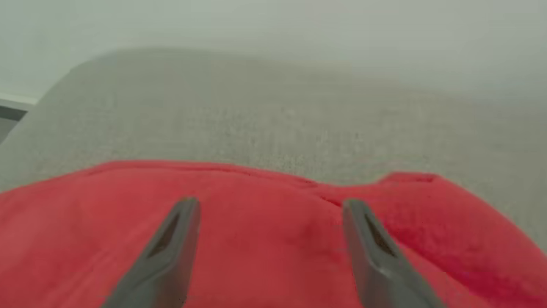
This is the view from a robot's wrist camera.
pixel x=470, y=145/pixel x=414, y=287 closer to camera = Pixel x=414, y=287.
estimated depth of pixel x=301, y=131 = 298 millimeters.
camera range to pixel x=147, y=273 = 76 millimeters.
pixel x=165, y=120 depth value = 305 millimeters.
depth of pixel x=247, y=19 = 404 millimeters.
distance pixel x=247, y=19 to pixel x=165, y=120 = 168 millimeters.
